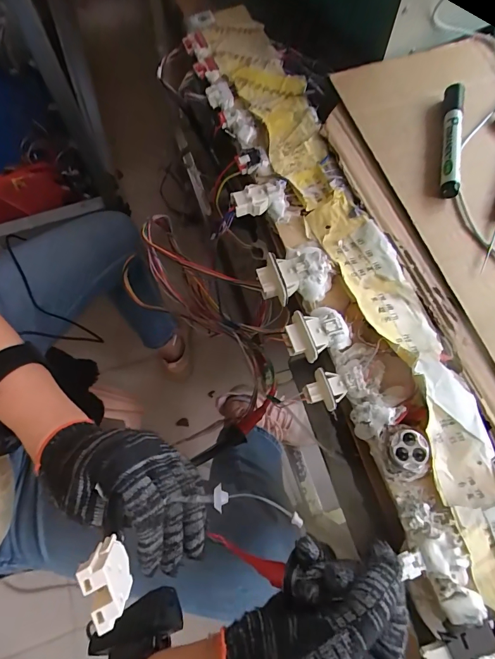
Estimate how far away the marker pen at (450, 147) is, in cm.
36.1
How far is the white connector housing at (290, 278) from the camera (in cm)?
31.2
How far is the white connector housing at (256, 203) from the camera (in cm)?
33.8
